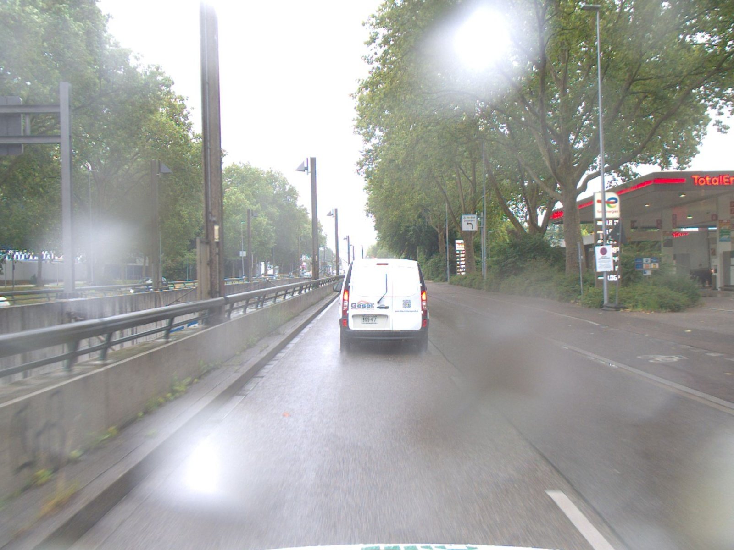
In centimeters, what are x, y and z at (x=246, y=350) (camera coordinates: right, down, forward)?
(-210, 126, 1292)

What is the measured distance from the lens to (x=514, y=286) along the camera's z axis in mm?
40942

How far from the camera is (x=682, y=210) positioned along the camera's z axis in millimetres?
49921

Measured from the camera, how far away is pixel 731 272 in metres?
38.5

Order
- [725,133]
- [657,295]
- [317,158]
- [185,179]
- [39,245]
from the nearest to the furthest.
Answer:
[657,295] → [317,158] → [725,133] → [185,179] → [39,245]

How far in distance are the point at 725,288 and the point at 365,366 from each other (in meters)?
32.5

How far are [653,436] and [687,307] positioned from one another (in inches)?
831

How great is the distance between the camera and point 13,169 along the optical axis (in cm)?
4472

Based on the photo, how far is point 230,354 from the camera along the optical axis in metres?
12.0

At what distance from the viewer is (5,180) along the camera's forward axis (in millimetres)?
46774

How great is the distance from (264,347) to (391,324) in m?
2.35

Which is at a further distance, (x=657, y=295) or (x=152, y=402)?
(x=657, y=295)

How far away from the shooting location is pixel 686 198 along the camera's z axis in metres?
41.8

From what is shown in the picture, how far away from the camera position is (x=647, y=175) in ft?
122

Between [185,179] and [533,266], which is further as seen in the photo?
[185,179]

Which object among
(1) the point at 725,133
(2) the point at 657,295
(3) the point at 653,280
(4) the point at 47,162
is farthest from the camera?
(4) the point at 47,162

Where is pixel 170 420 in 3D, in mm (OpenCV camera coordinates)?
(-1913, 1348, 7273)

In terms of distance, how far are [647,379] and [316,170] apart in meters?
27.2

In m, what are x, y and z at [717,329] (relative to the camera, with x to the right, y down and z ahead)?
(8.19, 1.22, 17.19)

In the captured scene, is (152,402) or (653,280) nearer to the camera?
(152,402)

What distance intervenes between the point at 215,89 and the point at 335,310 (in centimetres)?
427

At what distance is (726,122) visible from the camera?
38.6 meters

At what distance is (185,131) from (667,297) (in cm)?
4824
